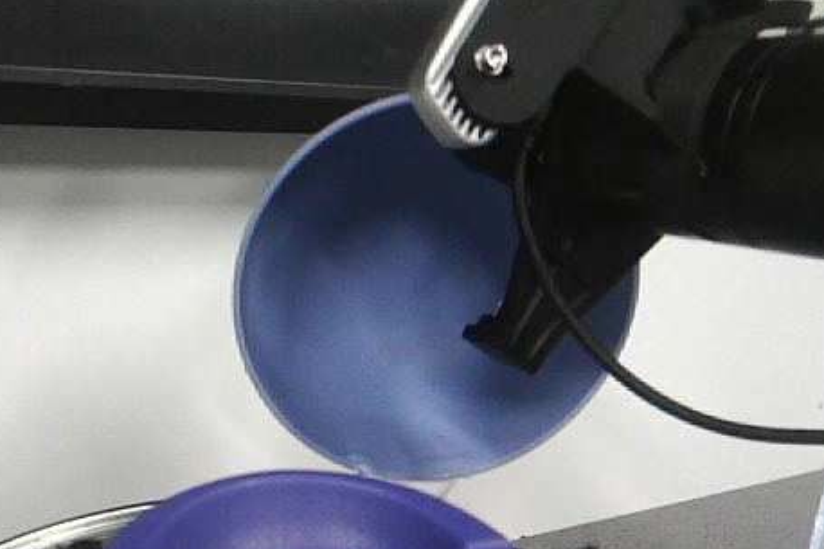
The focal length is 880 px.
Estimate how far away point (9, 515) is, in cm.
48.7
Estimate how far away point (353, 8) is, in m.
0.451
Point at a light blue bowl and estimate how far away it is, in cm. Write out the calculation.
Pixel: (378, 249)
Edge pixels: (308, 142), (475, 473)
Span in the image = sqrt((475 - 308)**2 + (473 - 142)**2) = 371 px
True span ~ 13.7 cm
Depth = focal length * true span / span in the image = 880 * 13.7 / 371 = 32.5 cm
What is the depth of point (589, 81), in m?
0.212
